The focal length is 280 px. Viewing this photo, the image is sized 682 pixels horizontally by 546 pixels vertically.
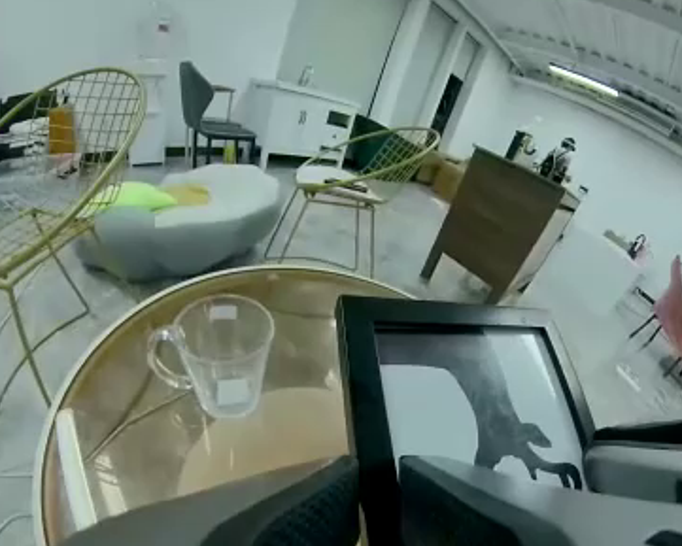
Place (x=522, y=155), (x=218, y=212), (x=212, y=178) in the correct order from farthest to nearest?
1. (x=212, y=178)
2. (x=522, y=155)
3. (x=218, y=212)

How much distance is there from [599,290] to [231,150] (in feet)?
11.262

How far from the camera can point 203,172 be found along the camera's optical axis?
4.746 ft

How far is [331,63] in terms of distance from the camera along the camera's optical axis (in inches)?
118.50

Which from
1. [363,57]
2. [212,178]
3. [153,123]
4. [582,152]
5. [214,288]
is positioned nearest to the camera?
[214,288]

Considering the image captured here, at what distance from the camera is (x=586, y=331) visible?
158.2 centimetres

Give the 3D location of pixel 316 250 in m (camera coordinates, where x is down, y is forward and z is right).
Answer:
(-0.122, 1.532, -0.131)

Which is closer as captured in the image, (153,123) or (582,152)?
(153,123)

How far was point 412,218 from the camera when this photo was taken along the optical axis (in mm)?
2530

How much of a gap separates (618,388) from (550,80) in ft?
17.820

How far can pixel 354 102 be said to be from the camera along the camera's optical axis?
9.359 ft

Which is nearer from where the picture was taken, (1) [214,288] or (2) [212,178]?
(1) [214,288]

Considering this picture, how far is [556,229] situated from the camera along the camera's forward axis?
1.275 meters

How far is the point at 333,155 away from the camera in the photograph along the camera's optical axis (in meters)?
3.088

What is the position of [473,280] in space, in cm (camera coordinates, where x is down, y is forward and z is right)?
(3.2, 172.3, 84.8)

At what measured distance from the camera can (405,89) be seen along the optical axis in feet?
12.501

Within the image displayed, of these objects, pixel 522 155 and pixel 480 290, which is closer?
pixel 522 155

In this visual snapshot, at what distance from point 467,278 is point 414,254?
38.0cm

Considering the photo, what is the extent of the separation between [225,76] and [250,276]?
2779 mm

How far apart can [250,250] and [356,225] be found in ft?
2.767

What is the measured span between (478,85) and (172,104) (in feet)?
15.196

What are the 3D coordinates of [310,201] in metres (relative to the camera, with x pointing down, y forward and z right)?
(-0.233, 0.929, -0.098)

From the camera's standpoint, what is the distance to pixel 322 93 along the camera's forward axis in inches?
101.44
